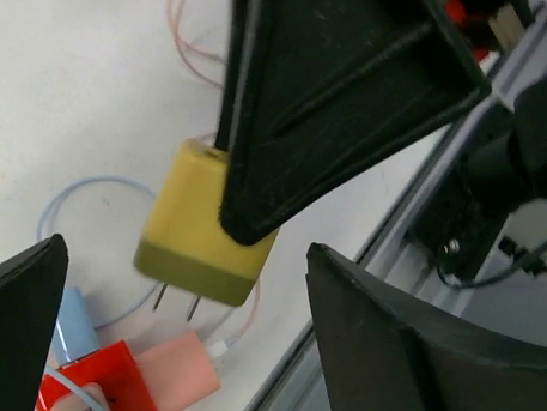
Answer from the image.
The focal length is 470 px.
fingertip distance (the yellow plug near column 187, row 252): 4 millimetres
